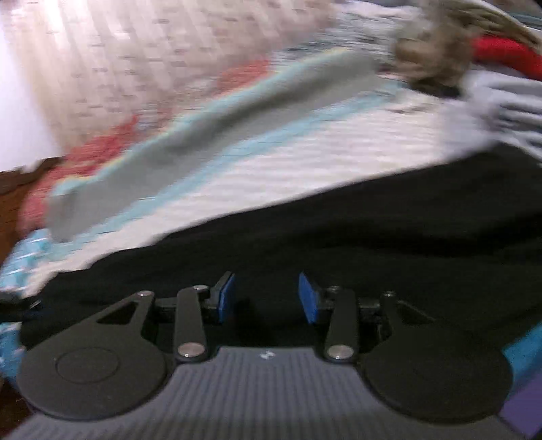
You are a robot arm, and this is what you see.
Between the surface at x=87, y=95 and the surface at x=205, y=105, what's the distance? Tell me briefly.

Just about 117.3 centimeters.

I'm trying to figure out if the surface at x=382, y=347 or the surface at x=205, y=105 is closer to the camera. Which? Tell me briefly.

Looks like the surface at x=382, y=347.

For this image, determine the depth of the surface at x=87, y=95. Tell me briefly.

About 118.0 centimeters from the camera.

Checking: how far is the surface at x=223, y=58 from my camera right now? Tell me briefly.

Somewhere near 119.8 centimeters.

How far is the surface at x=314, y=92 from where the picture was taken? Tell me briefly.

Estimated at 58.9 centimeters.

